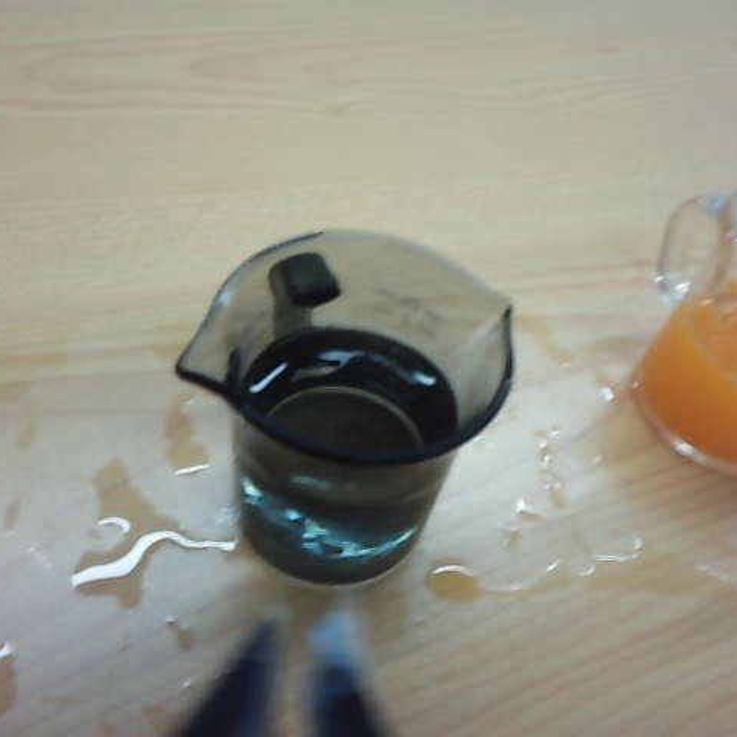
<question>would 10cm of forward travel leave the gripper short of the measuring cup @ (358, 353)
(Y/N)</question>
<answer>N</answer>
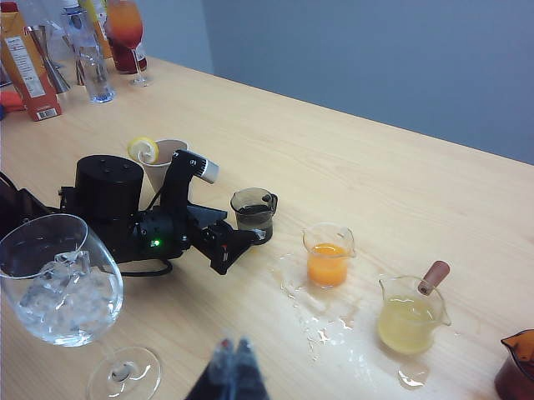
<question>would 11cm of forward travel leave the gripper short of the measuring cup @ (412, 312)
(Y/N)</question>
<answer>Y</answer>
